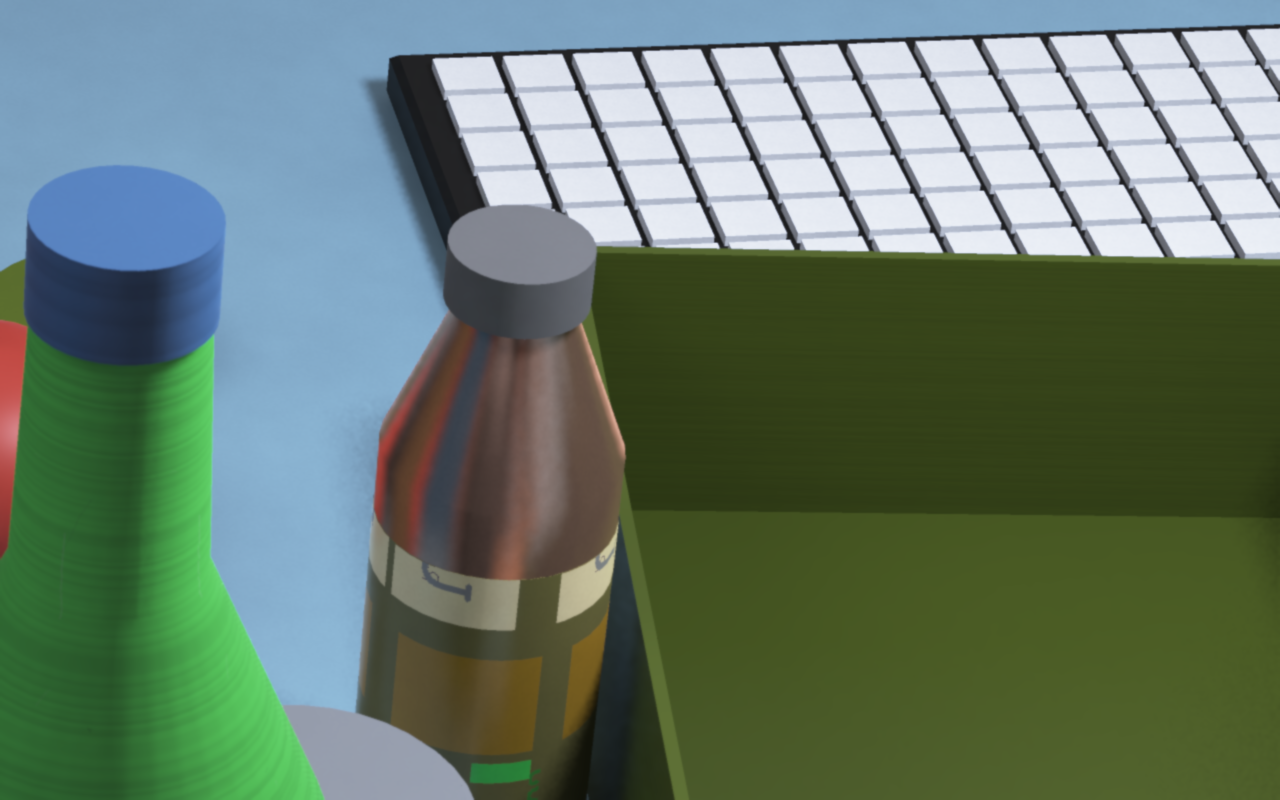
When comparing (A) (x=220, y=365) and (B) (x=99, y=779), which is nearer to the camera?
(B) (x=99, y=779)

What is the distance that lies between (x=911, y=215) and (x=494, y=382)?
1.046ft

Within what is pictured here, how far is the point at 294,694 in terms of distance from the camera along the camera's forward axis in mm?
1229

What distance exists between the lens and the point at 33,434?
32.94 inches

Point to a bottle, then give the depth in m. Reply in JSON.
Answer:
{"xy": [498, 518], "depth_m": 1.100}

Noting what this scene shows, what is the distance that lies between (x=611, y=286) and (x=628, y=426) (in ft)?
0.131

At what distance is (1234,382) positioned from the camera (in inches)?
51.04

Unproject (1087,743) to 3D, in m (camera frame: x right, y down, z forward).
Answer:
(0.102, 0.078, 1.237)

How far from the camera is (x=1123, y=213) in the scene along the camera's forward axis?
1.405 m

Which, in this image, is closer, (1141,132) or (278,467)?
(278,467)

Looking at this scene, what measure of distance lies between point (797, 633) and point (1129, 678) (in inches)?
3.05

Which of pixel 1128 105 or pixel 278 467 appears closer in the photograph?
pixel 278 467

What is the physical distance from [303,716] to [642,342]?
0.264 metres

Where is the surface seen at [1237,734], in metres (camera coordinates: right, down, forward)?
(0.137, 0.076, 1.246)

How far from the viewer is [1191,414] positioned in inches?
51.19

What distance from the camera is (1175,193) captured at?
1416mm

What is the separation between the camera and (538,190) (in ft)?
4.549

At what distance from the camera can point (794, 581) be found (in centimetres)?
127.9
